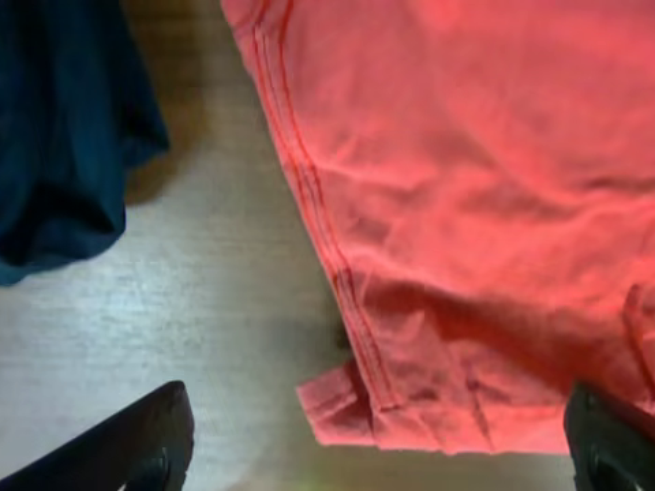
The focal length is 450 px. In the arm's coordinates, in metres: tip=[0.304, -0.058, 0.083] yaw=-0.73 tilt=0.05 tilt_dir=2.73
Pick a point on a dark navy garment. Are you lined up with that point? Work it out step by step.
Dark navy garment: pixel (26, 137)
Going straight down, the gripper lands at: (392, 224)
Offset right in the picture ≈ -0.110 m
Offset up in the picture ≈ 0.041 m
Picture right, in the arm's axes = (cos(yaw), sin(yaw)) = (cos(-0.73), sin(-0.73)) = (0.745, -0.667)
Picture up, in the arm's axes = (-sin(yaw), cos(yaw)) = (0.667, 0.745)
Move = offset right × picture right + offset up × picture up = -0.110 × (0.745, -0.667) + 0.041 × (0.667, 0.745) = (-0.055, 0.104) m
New position = tip + move = (0.304, -0.058) + (-0.055, 0.104) = (0.249, 0.046) m
Length of the move = √((-0.055)² + 0.104²) = 0.118 m
Lined up (within 0.02 m)? 0.118 ≥ 0.02, so no
